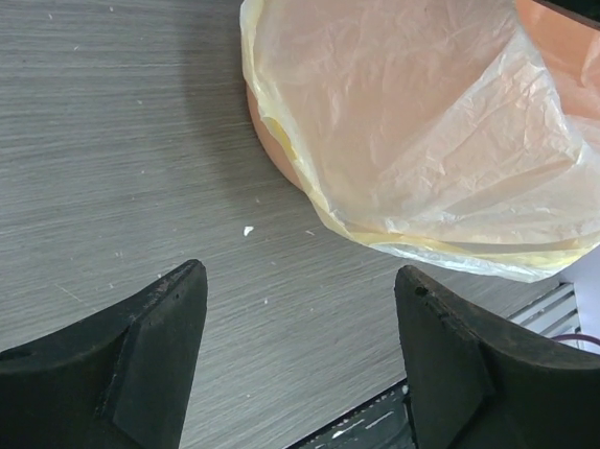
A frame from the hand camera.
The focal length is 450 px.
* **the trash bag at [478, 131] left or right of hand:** right
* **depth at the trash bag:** 21.6 cm
